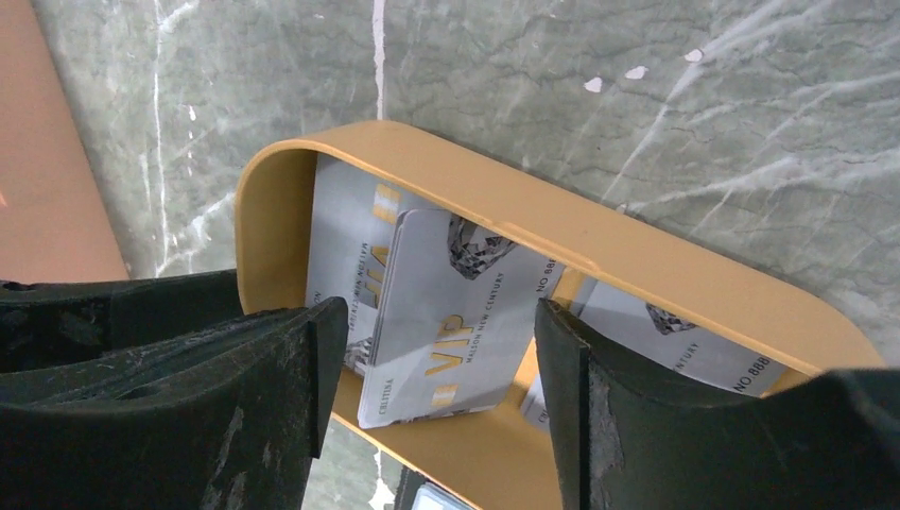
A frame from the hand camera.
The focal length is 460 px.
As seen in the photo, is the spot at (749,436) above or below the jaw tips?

In the photo, the spot at (749,436) is below the jaw tips.

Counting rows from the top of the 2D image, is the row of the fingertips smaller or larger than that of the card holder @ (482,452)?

The row number is smaller for the fingertips.

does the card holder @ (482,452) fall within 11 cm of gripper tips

Yes.

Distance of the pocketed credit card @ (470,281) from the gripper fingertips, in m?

The fingertips are 0.016 m from the pocketed credit card @ (470,281).

